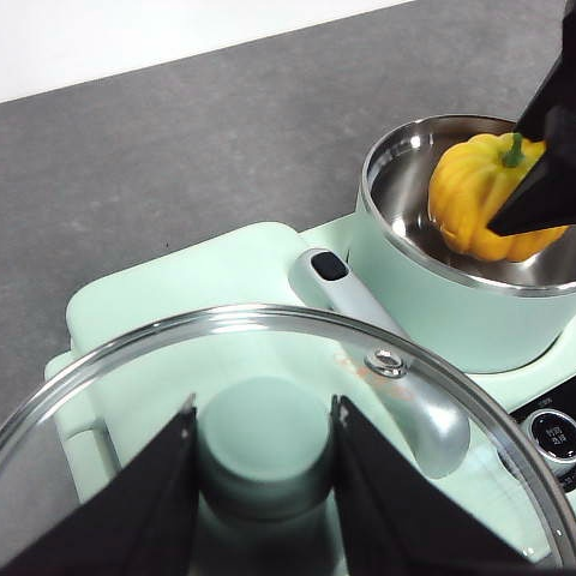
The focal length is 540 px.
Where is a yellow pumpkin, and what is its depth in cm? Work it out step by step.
Location: (479, 171)
Endpoints: (474, 135), (508, 259)
Span in the image = √((508 - 474)² + (259 - 135)²) = 129 px
Physical span ≈ 8.0 cm
Distance = focal length × physical span / span in the image = 540 × 8.0 / 129 = 33.5 cm
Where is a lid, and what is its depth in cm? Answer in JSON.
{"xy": [263, 366], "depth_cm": 18.0}
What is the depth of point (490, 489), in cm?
16.1
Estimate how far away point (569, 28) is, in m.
0.29
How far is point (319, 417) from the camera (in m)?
0.11
